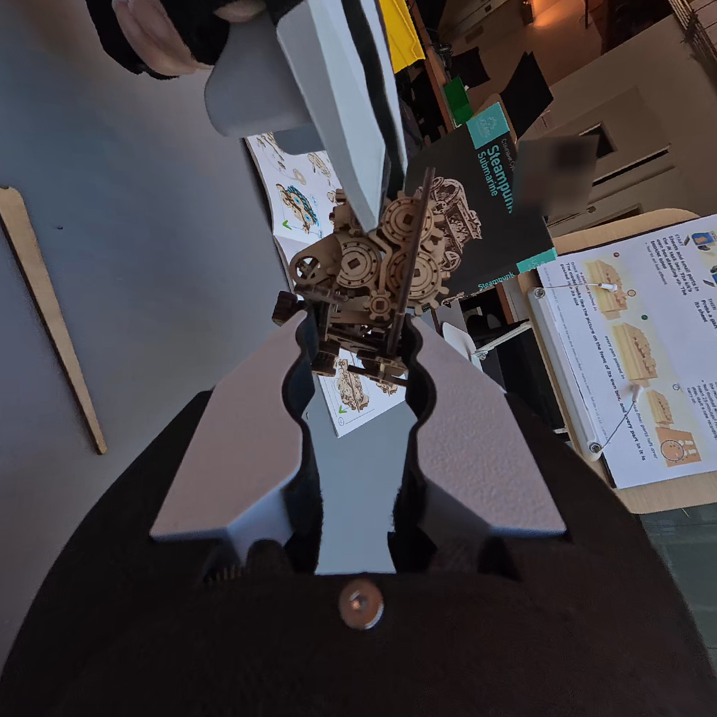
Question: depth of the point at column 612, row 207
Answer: Approximately 4033 millimeters.

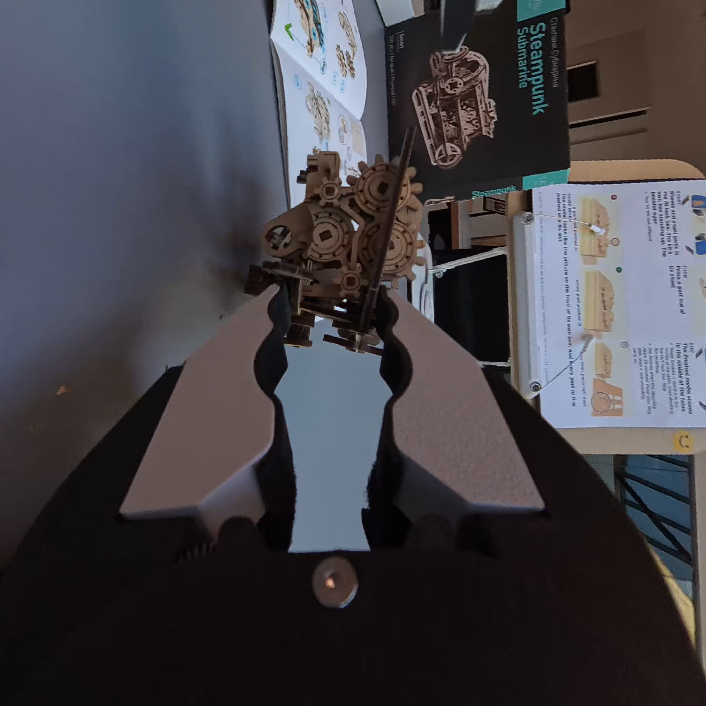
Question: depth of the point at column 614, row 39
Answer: Approximately 3823 millimeters.

